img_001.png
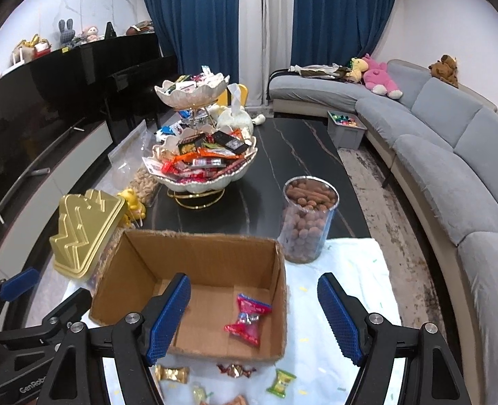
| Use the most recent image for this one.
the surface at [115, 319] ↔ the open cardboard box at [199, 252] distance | 0.167 m |
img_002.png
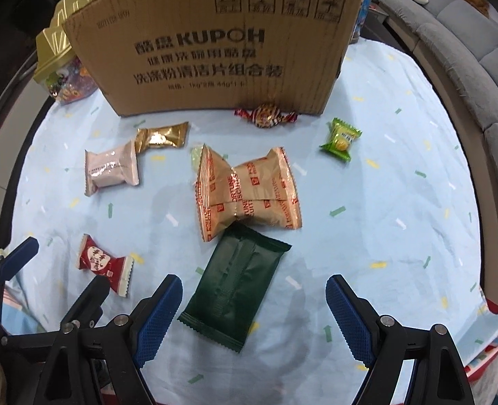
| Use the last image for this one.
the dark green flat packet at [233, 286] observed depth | 0.144 m |
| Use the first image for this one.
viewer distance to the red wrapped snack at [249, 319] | 0.291 m |
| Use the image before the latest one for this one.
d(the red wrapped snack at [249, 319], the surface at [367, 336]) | 0.266 m |
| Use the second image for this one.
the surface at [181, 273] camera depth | 0.155 m |
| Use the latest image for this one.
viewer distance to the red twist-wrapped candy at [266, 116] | 0.182 m |
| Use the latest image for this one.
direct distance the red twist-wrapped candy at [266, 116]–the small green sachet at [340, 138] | 0.070 m |
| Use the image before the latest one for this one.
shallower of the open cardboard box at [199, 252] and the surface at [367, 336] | the surface at [367, 336] |
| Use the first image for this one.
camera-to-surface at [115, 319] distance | 0.223 m |
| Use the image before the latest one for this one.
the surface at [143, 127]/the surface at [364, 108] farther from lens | the surface at [364, 108] |
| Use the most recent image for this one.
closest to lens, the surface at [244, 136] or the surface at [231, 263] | the surface at [231, 263] |
